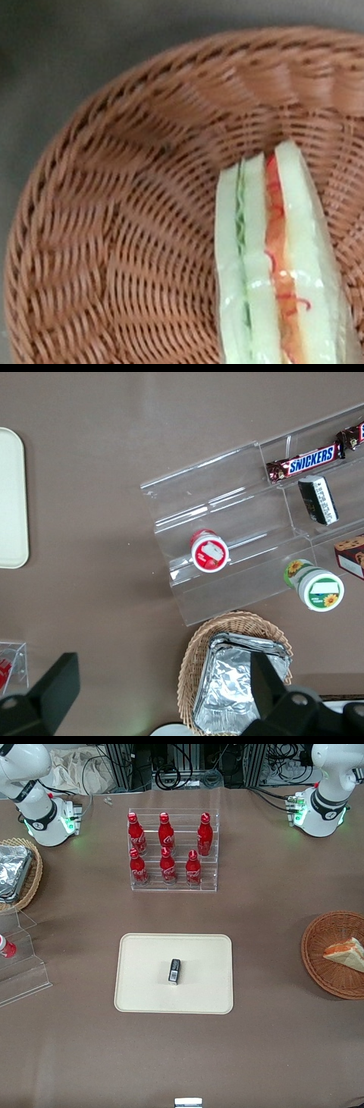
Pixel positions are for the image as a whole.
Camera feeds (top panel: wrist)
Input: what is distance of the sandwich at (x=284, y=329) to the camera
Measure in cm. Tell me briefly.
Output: Looks like 22.2 centimetres.
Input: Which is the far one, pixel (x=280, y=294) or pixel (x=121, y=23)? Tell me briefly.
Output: Farther: pixel (x=121, y=23)
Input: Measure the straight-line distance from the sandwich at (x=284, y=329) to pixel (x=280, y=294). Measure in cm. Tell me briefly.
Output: I get 1.6 centimetres.
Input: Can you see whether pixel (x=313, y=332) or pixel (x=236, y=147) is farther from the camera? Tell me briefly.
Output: Pixel (x=236, y=147), I'd say.
